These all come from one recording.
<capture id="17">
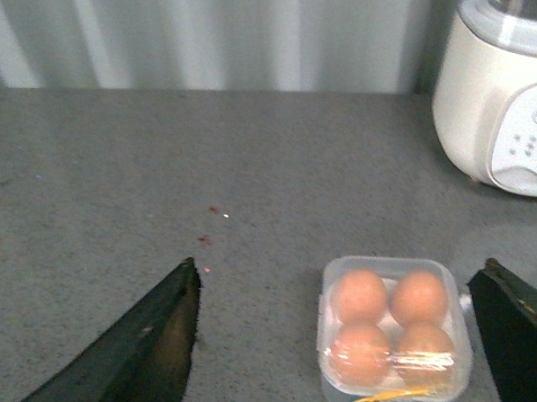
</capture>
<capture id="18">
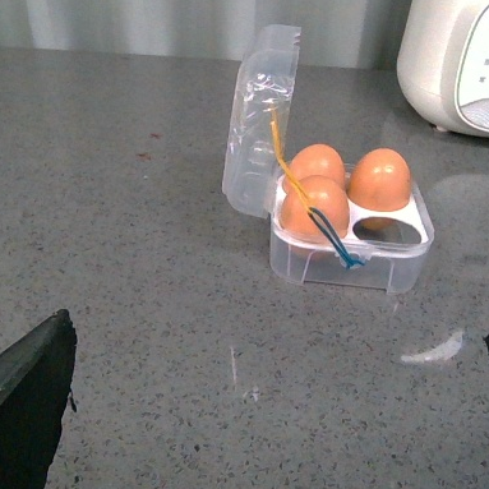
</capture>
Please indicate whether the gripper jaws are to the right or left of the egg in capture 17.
Left.
